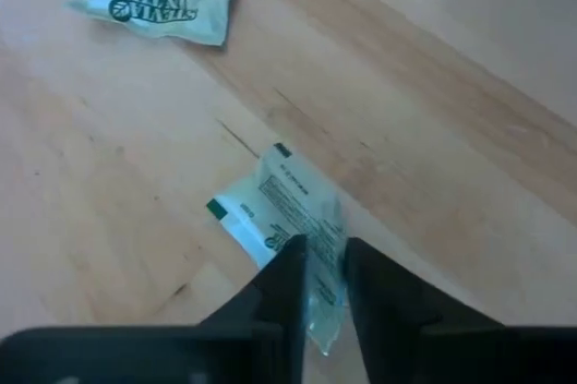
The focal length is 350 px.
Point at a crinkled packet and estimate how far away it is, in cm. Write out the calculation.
Location: (187, 14)
Opposite edges: (96, 18), (227, 18)
Size in the image = 227 − 96 = 131 px
Physical size ≈ 4.9 cm
Distance = focal length × physical size / size in the image = 350 × 4.9 / 131 = 13.1 cm
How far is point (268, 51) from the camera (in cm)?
13.5
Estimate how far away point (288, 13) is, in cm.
14.1
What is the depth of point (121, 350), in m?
0.035
